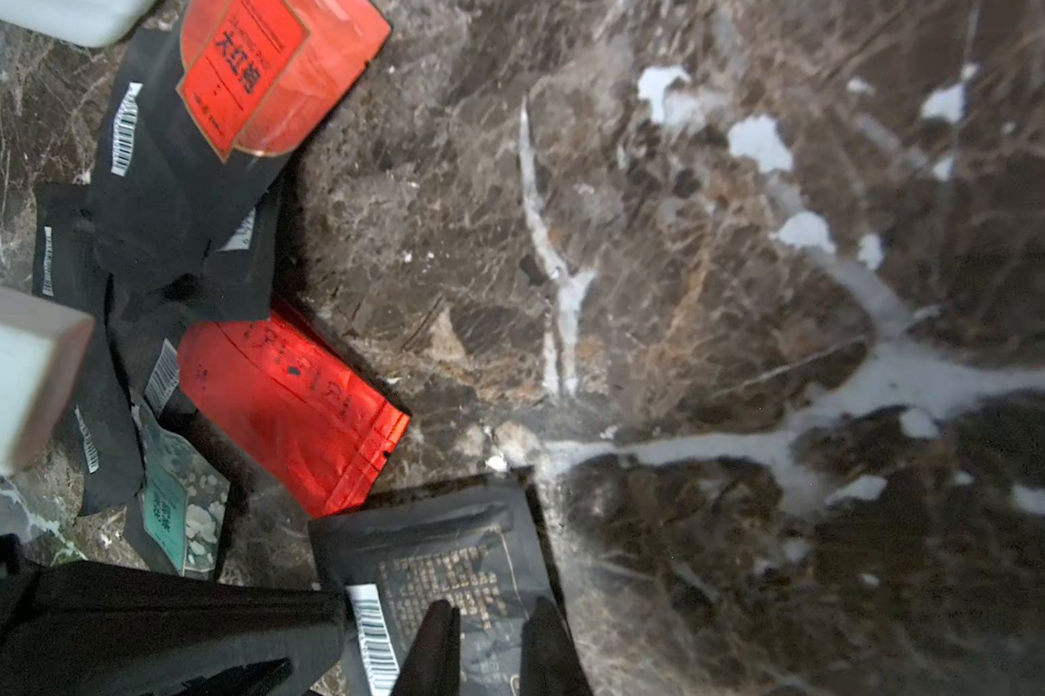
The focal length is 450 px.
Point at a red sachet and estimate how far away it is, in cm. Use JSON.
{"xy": [264, 377], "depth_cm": 15.7}
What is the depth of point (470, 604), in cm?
13.4
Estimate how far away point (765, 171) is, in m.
0.093
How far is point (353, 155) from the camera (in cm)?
14.7
